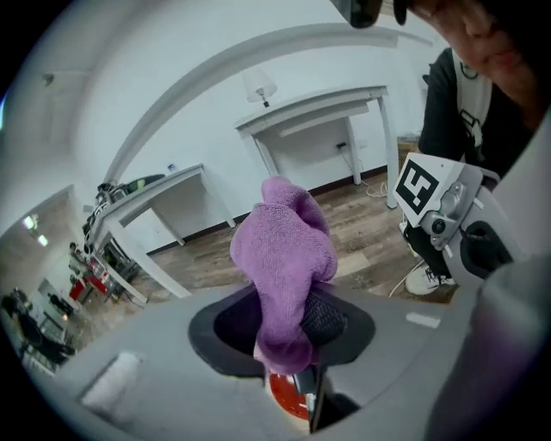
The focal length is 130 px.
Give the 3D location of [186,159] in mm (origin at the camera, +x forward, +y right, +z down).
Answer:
(1059, -892, -567)

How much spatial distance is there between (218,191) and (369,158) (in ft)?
5.108

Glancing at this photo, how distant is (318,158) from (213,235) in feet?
4.560

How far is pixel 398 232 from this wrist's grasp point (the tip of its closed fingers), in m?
0.834

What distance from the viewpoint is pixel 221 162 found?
1095 millimetres

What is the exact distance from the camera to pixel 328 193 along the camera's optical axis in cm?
125.5

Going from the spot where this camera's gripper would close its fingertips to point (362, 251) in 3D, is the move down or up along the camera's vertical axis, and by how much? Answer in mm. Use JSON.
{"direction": "down", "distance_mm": 127}

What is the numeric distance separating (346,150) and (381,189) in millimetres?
481

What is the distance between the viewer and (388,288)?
0.415m

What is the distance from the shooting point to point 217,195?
4.068 feet

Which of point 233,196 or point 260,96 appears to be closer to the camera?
point 260,96

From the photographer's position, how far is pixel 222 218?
140.2 centimetres

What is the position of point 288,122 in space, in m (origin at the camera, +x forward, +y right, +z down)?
(0.545, 0.051, -0.456)

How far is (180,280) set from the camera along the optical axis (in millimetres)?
948

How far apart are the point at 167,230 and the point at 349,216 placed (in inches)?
84.87

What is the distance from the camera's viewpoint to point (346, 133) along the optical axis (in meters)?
0.974

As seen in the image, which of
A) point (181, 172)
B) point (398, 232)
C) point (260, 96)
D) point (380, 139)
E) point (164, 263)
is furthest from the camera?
point (164, 263)

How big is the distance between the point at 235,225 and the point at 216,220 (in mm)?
235

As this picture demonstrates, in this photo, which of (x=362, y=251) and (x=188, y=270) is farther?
(x=188, y=270)

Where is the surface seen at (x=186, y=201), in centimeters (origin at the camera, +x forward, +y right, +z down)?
(128.7, -102.8, -17.9)

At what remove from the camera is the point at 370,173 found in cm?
116.0

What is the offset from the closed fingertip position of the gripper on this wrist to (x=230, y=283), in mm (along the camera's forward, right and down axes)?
(643, -312, 365)

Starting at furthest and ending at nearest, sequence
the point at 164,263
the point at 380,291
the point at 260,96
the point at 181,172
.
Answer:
1. the point at 164,263
2. the point at 181,172
3. the point at 260,96
4. the point at 380,291

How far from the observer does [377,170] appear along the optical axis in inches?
44.80

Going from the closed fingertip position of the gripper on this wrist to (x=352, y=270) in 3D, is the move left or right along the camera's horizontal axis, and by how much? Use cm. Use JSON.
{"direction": "right", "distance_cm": 35.0}

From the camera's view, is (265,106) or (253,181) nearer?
(265,106)

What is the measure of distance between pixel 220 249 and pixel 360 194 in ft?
4.434
